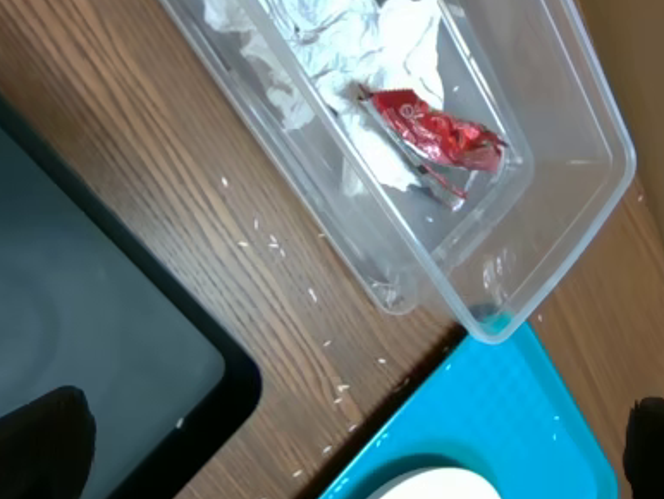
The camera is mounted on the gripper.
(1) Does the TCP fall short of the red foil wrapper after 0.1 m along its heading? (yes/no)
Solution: yes
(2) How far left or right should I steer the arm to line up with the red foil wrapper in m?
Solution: right: 0.065
